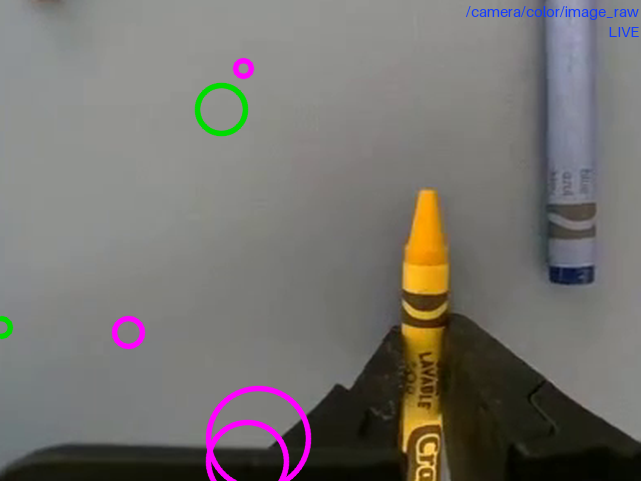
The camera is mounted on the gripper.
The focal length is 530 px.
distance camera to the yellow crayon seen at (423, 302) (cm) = 9.7
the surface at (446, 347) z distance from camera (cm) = 8.9
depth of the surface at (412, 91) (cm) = 9.8
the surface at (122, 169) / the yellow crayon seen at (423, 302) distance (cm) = 6.3
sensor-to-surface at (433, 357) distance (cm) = 8.3
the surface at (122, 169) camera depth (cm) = 10.5
